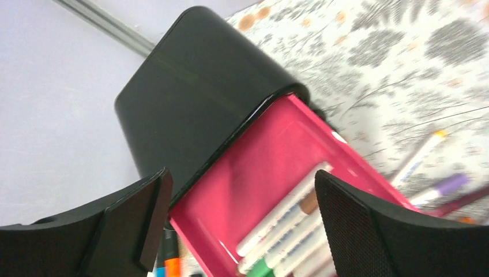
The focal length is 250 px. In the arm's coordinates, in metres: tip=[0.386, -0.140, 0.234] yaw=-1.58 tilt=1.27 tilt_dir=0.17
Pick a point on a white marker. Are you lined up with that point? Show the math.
White marker: pixel (304, 187)
Spot straight below the gripper: (294, 193)
Offset right in the picture ≈ 0.011 m
Offset up in the picture ≈ 0.004 m
Picture right, in the arm's axes = (cos(yaw), sin(yaw)) = (cos(-1.58), sin(-1.58)) = (-0.009, -1.000)
Picture up, in the arm's axes = (-sin(yaw), cos(yaw)) = (1.000, -0.009)
Move = offset right × picture right + offset up × picture up = 0.011 × (-0.009, -1.000) + 0.004 × (1.000, -0.009) = (0.004, -0.011) m
New position = tip + move = (0.386, -0.140) + (0.004, -0.011) = (0.390, -0.151) m
Length of the move = √(0.004² + (-0.011)²) = 0.012 m
Lined up (within 0.02 m)? 0.012 < 0.02, so yes
